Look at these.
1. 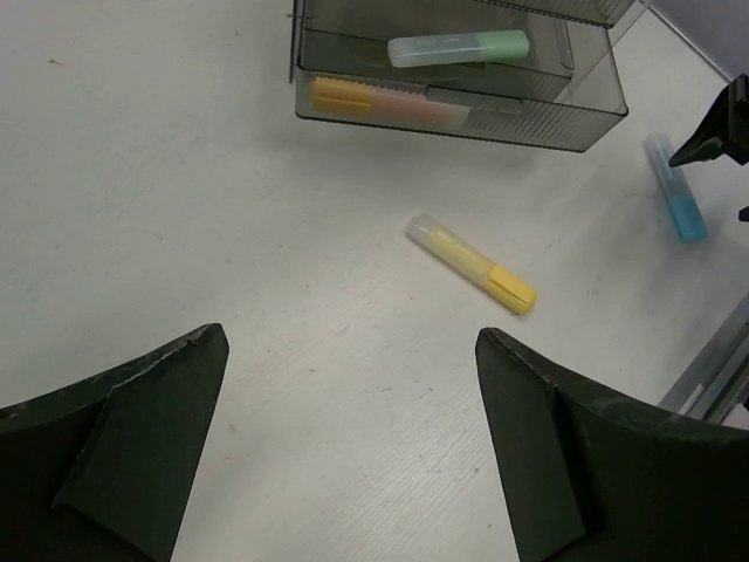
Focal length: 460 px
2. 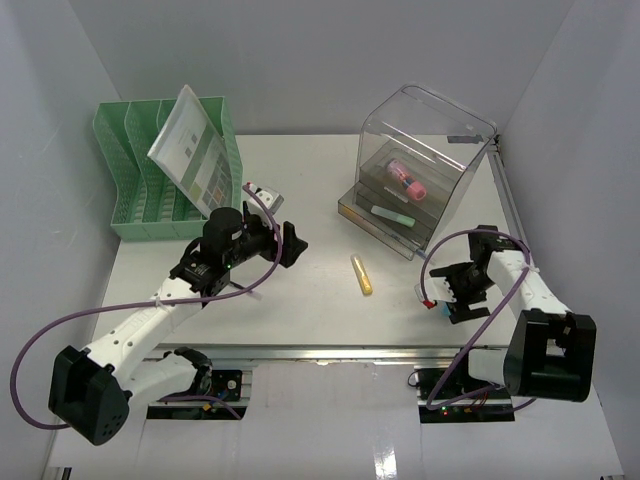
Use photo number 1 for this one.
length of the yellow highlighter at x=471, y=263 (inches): 4.7
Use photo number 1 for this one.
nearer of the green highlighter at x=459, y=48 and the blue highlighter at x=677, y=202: green highlighter
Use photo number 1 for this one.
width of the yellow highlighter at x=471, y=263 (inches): 0.9
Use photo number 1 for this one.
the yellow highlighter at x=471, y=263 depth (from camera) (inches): 14.6
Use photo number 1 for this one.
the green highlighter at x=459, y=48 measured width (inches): 0.9
